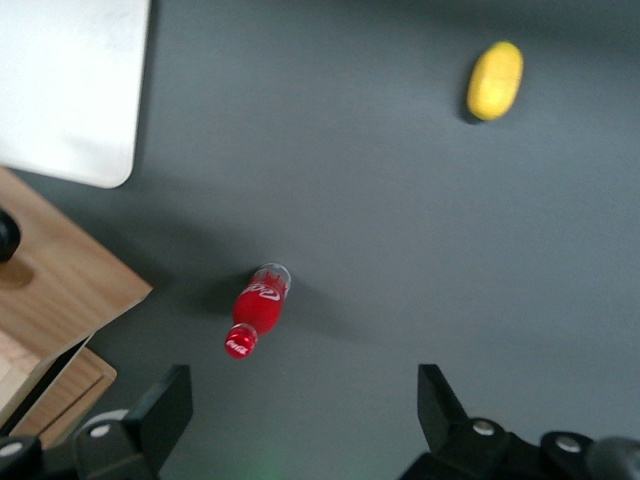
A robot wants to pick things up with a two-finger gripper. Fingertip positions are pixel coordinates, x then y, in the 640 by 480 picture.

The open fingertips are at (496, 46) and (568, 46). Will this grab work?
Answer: No

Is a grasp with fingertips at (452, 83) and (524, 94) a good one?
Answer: Yes

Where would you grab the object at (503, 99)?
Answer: [[453, 86], [527, 84]]

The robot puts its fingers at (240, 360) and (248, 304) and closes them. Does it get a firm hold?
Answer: Yes

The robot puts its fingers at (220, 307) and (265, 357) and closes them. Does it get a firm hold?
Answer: Yes

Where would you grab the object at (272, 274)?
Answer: [[211, 320], [279, 333]]

